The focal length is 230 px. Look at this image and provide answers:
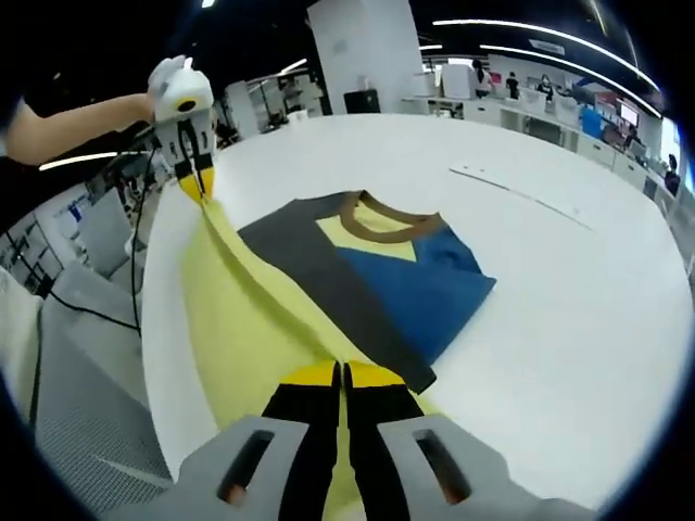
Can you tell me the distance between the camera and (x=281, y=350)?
0.155 m

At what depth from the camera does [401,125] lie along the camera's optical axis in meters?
0.730

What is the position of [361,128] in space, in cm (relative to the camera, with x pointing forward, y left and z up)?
(77.4, -6.7, 50.5)

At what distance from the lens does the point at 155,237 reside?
1.496 feet

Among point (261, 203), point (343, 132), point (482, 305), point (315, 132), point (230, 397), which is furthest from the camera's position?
point (315, 132)

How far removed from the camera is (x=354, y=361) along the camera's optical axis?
0.109 metres

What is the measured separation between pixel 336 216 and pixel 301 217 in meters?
0.053

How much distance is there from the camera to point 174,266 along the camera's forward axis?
1.051 feet

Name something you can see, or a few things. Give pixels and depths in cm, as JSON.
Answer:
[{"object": "yellow fabric", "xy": [244, 315], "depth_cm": 18.2}]

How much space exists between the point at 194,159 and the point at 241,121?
6.237m

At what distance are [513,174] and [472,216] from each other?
0.208m

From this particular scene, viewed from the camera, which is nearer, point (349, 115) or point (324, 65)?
point (349, 115)

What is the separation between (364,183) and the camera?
382 millimetres

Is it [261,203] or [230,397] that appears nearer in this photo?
[230,397]

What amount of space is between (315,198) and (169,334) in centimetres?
29.5

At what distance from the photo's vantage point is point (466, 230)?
246mm

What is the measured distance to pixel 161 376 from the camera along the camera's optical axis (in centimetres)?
16.7

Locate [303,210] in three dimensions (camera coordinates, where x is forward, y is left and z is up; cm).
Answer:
(34.1, 6.1, 7.7)
